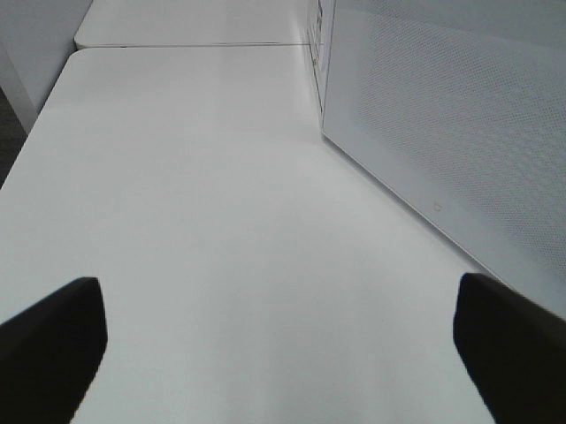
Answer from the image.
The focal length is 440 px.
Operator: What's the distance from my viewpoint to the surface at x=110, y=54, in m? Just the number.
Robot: 0.661
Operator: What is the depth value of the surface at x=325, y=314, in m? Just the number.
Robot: 0.375
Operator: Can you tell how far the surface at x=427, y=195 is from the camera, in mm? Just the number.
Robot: 424
